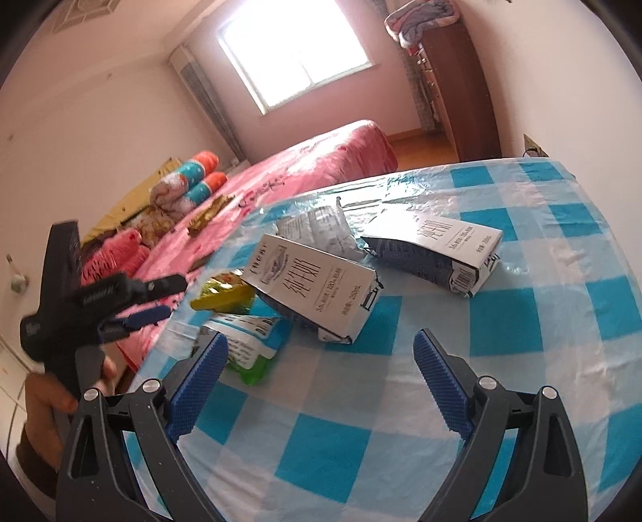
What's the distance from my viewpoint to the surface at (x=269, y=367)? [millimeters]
Looks like 206 mm.

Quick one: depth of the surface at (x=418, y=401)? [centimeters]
Maybe 13.4 cm.

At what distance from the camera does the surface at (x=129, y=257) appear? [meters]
Approximately 1.425 m.

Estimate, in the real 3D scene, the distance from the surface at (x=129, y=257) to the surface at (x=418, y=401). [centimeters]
Roughly 199.2 cm.

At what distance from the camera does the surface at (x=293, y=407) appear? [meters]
It's about 0.167 m away.

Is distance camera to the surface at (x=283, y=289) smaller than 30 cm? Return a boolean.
True

